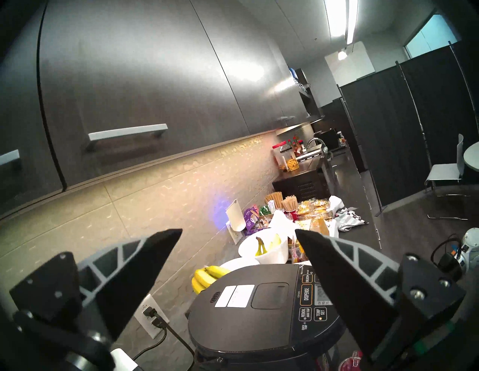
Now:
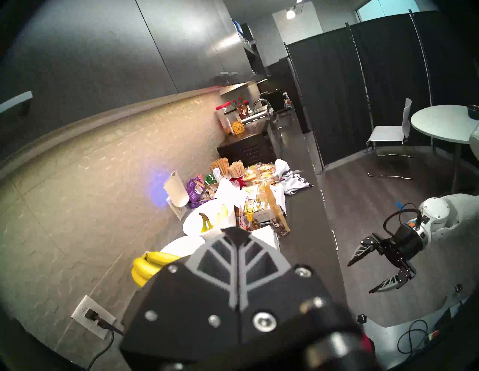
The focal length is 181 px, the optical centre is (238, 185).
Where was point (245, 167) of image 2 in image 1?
[299, 201]
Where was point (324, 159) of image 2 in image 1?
[382, 200]
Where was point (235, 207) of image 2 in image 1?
[288, 238]
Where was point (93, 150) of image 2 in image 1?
[175, 175]
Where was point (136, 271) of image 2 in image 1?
[196, 279]
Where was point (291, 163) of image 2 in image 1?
[345, 200]
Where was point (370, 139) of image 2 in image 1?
[428, 178]
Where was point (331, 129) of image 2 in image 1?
[389, 168]
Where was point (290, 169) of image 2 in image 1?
[345, 206]
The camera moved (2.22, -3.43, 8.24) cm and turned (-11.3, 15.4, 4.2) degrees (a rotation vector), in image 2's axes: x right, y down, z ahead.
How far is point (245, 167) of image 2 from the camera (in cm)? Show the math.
Same point in image 1: (299, 201)
Lens distortion: small
Without the rotation = (299, 201) rotated by (11.3, -15.4, -4.2) degrees = (248, 163)
Disparity in y = 163 − 167 = -4 px, too small to triangulate
Depth by eye ≈ 121.6 cm
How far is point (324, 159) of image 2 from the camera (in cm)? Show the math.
Same point in image 1: (382, 200)
Lens distortion: too large to triangulate
Depth by eye ≈ 296.5 cm
